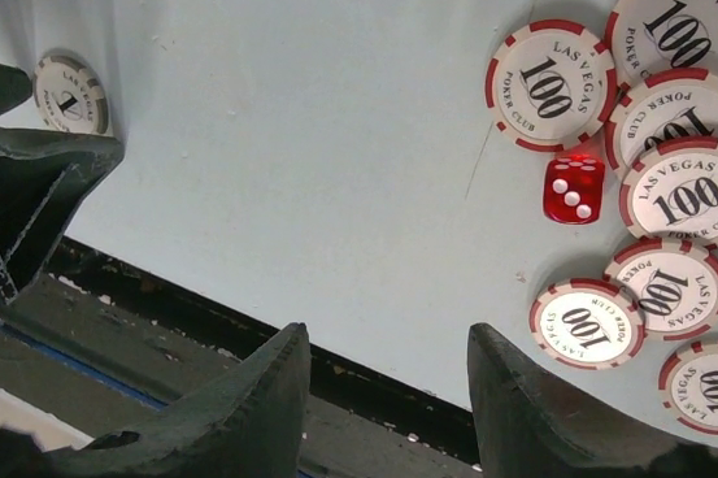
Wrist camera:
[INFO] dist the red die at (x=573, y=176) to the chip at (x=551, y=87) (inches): 1.1
